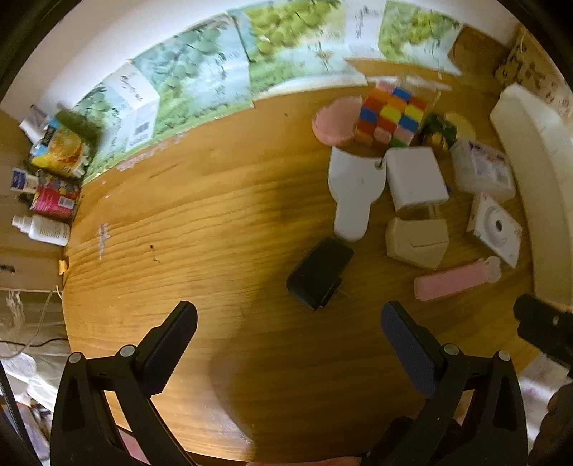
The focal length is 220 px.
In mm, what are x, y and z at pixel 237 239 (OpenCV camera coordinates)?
(-48, -1, 211)

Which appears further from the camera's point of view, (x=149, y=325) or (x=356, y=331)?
(x=149, y=325)

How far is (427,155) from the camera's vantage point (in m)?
0.170

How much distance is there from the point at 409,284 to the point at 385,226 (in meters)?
0.061

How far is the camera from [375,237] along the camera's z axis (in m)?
0.195

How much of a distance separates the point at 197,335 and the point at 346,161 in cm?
22.7

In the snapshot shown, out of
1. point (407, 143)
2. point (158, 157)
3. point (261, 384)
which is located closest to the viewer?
point (407, 143)

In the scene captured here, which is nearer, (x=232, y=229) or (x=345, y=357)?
(x=345, y=357)

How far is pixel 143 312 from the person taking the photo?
21.2 cm

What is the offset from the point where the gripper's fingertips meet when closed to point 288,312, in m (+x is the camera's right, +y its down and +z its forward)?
(0.002, 0.031, 0.064)

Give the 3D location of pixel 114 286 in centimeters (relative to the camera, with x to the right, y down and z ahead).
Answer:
(-23.2, 6.2, 22.3)

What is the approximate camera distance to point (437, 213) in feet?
0.586

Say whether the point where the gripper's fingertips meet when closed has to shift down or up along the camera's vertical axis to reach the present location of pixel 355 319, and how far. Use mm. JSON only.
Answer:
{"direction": "down", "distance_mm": 38}

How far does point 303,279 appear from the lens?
0.173m

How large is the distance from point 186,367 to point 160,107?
36.6cm

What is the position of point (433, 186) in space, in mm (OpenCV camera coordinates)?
(135, -49, 166)

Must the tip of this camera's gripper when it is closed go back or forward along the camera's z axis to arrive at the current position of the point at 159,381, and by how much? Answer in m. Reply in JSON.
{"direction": "back", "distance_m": 0.067}

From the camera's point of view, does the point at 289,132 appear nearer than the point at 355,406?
No

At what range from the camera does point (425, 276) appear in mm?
165

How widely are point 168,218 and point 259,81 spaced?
8.42 inches

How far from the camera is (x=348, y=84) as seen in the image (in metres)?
0.224

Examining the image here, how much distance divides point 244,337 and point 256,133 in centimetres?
21.8

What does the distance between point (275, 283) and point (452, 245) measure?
0.187 meters

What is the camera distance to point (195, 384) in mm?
192

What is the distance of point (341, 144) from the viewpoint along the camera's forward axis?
0.678 feet

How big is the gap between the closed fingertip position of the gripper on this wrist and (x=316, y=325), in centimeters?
7.8

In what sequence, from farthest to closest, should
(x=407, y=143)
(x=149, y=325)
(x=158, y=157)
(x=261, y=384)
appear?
(x=158, y=157)
(x=149, y=325)
(x=261, y=384)
(x=407, y=143)
